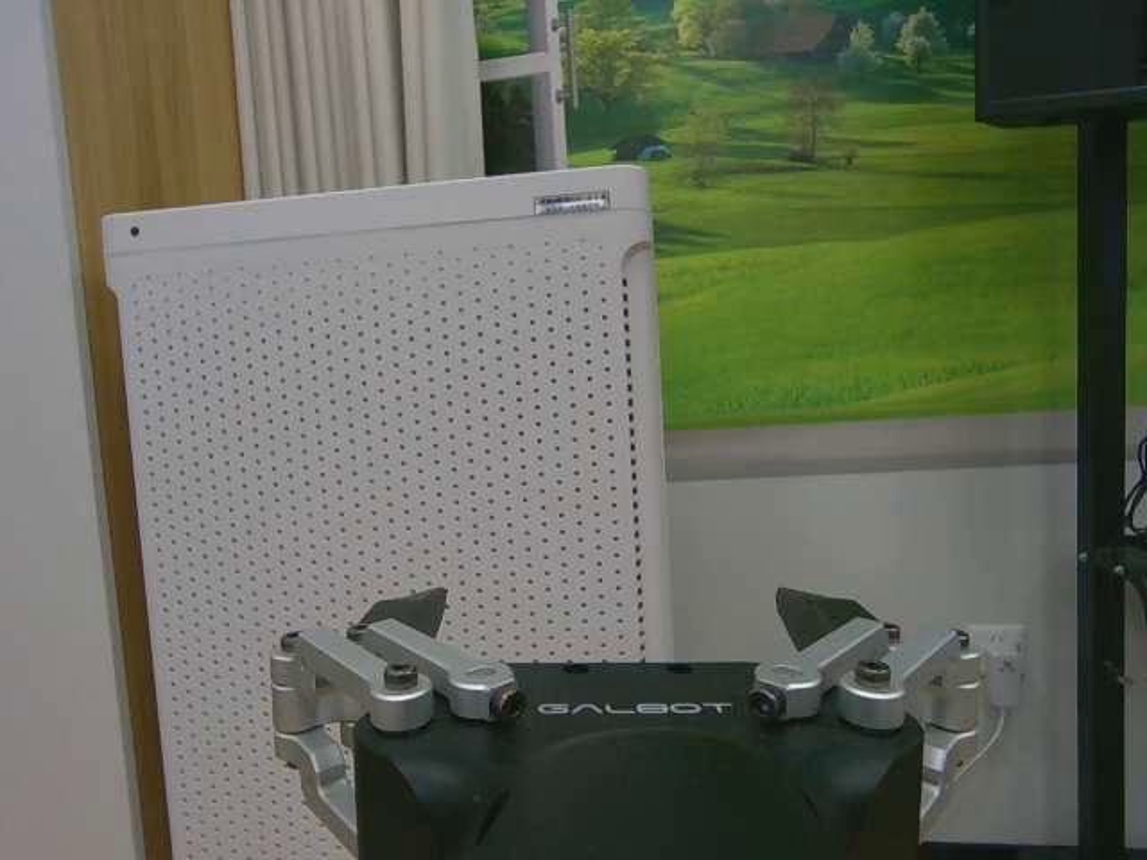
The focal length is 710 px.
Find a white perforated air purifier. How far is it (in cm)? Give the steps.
Location: (396, 389)
Edge pixels: (143, 544), (662, 492)
Apparent span = sqrt((662 - 143)^2 + (544 - 492)^2) = 522 px
True span ≈ 54.2 cm
Depth = focal length * true span / apparent span = 710 * 54.2 / 522 = 73.7 cm
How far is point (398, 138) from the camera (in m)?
1.05
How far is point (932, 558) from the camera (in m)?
1.14
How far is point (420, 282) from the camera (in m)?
0.67
